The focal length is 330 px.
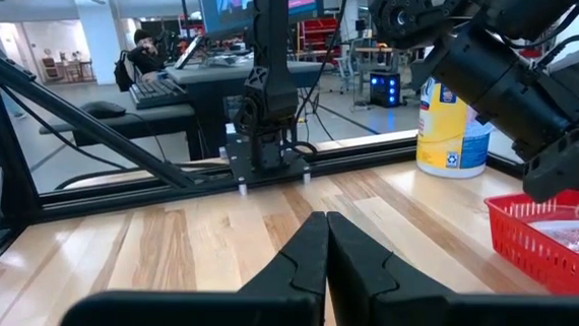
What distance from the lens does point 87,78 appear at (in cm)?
417.3

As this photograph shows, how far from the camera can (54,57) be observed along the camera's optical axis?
4035 millimetres

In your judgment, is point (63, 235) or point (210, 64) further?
point (210, 64)

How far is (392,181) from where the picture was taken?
1.735ft

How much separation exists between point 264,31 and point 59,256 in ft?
1.26

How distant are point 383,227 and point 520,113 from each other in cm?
19.5

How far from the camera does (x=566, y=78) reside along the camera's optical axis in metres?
0.26

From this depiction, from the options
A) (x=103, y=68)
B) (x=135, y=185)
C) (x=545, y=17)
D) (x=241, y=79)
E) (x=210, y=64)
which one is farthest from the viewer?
(x=103, y=68)

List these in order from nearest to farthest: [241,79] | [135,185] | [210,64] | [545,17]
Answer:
[545,17] → [135,185] → [241,79] → [210,64]

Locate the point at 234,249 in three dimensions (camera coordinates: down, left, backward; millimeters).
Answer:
(100, 64, -381)

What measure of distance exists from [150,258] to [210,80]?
0.62 meters

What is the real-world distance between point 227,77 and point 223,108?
8.4cm

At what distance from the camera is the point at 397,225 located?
0.40m

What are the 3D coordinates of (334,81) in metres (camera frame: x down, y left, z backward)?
(-1.345, -0.749, -5.477)

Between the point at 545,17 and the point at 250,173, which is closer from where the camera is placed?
the point at 545,17

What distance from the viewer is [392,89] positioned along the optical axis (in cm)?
469.8

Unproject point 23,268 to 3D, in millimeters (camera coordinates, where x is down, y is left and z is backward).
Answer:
(119, 298, -368)

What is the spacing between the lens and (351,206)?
45.8 centimetres

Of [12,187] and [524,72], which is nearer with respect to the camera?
[524,72]

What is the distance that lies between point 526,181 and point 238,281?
0.872 feet

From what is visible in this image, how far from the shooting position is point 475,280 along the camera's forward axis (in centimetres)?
30.5

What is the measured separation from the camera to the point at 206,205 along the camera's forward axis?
1.601 ft

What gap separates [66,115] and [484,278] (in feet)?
1.72
